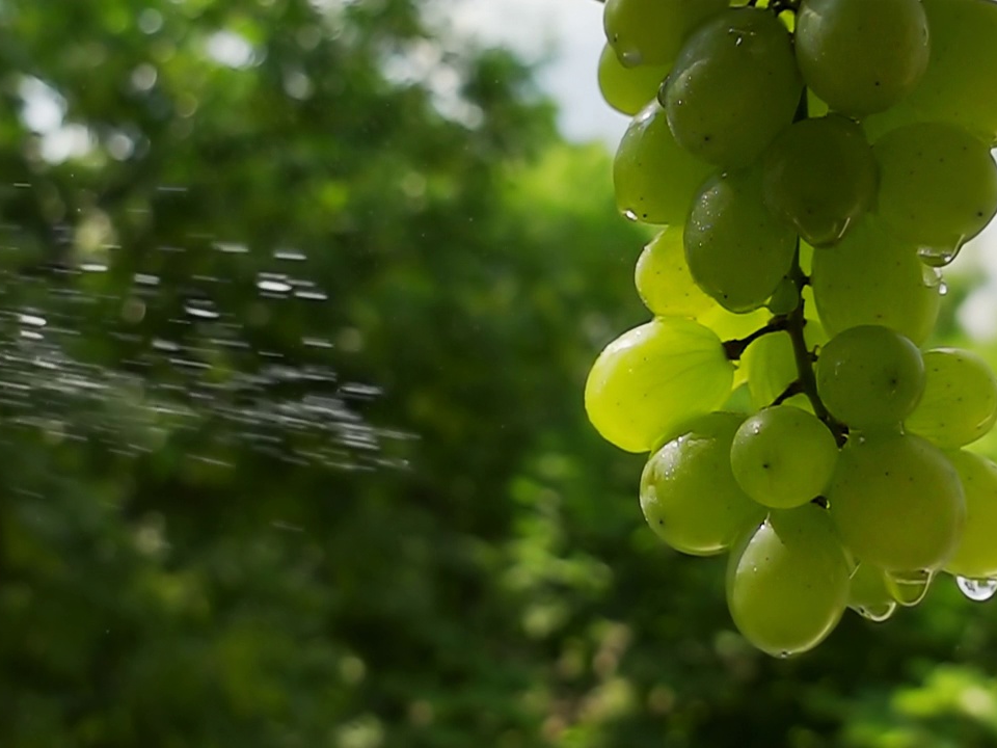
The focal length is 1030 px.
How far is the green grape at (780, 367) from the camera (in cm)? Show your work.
Edges: (749, 394), (820, 326)
Real size ≈ 2.5 cm
Size in pixels = √((820 − 749)² + (394 − 326)²) = 98 px
Distance = focal length × real size / size in pixels = 1030 × 2.5 / 98 = 26.3 cm
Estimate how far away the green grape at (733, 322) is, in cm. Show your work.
Edges: (696, 320), (767, 323)
Real size ≈ 2.0 cm
Size in pixels = √((767 − 696)² + (323 − 320)²) = 71 px
Distance = focal length × real size / size in pixels = 1030 × 2.0 / 71 = 29.0 cm
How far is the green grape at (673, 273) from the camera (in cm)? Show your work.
Edges: (659, 233), (696, 318)
Real size ≈ 2.4 cm
Size in pixels = √((696 − 659)² + (318 − 233)²) = 93 px
Distance = focal length × real size / size in pixels = 1030 × 2.4 / 93 = 26.6 cm
